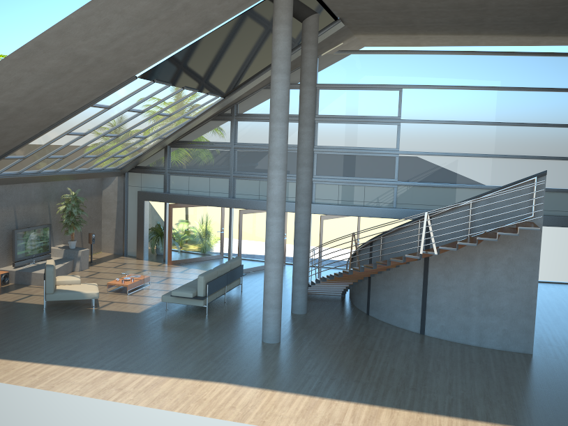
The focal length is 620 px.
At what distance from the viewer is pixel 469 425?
9.04 metres

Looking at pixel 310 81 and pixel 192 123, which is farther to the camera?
pixel 192 123

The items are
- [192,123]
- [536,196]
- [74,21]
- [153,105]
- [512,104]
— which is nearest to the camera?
[74,21]

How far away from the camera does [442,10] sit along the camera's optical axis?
1407 cm

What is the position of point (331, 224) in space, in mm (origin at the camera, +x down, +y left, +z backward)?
(328, -1411, -18318)

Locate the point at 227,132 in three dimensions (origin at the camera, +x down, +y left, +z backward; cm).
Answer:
(-250, 176, -1905)

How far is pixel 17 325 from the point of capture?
12.9 meters

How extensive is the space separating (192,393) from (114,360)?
210cm

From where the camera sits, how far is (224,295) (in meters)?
16.1

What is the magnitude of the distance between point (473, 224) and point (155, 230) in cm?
1207

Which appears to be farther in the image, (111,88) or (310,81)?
(310,81)

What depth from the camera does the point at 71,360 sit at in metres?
11.0

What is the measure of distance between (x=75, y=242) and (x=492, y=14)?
43.1ft

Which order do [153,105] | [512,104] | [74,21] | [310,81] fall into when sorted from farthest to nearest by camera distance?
[512,104] > [153,105] > [310,81] > [74,21]

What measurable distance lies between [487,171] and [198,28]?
9.59 metres

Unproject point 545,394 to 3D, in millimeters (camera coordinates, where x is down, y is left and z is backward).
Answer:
(2993, -4311, -10338)

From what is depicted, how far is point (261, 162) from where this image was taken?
18.8m

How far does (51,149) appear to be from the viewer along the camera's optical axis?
14.7 metres

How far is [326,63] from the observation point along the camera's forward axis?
1789cm

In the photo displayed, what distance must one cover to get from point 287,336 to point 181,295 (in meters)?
2.77

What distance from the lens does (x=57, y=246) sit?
18952 millimetres

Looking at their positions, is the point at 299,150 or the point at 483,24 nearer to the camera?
the point at 299,150

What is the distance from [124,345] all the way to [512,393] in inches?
277
